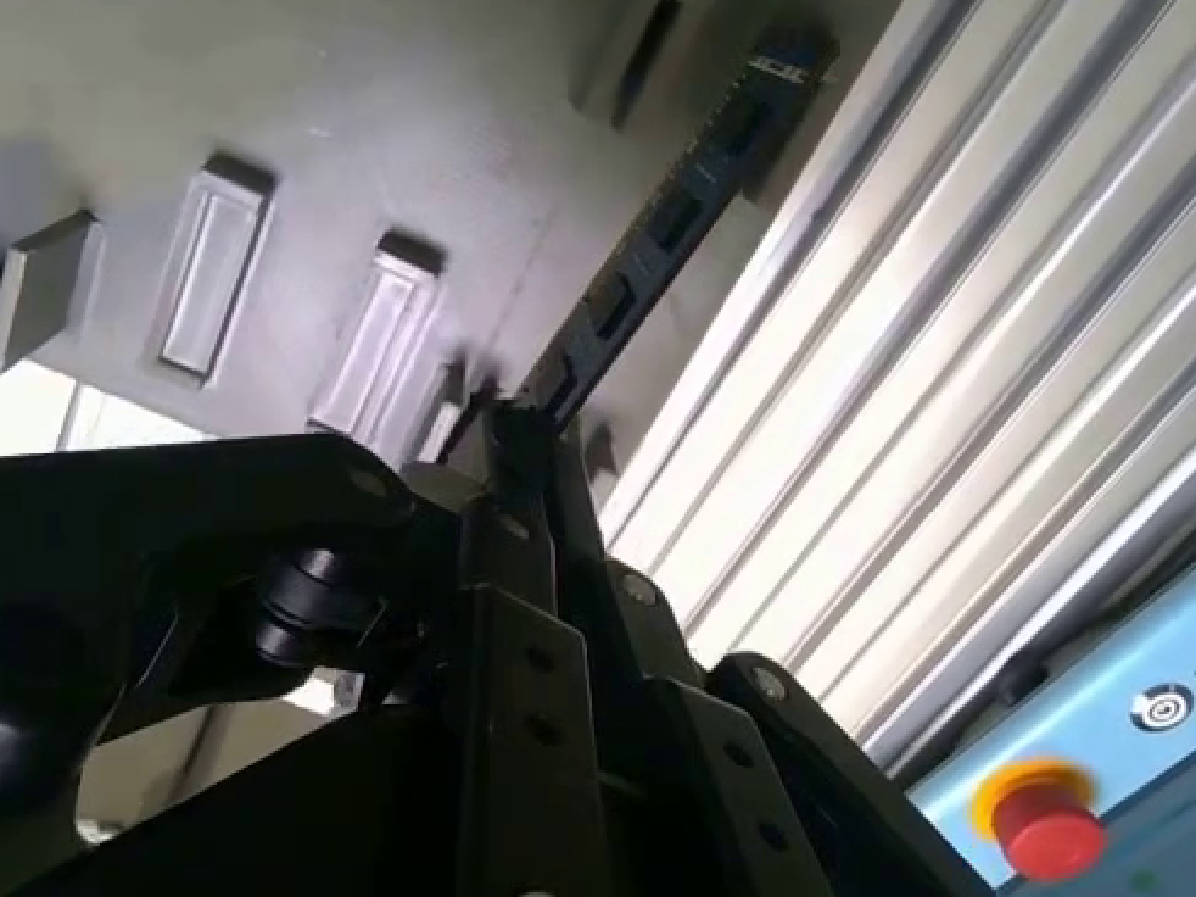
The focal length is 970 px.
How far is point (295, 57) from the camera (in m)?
0.230
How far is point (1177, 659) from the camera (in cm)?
27.8
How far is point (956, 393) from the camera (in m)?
0.275
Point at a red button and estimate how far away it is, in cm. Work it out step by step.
Pixel: (1051, 834)
Opposite edges: (1026, 786), (1070, 875)
Size in pixels = √((1070 - 1026)² + (875 - 786)²) = 99 px
Physical size ≈ 2.9 cm
Distance = focal length · physical size / size in pixels = 970 · 2.9 / 99 = 28.4 cm
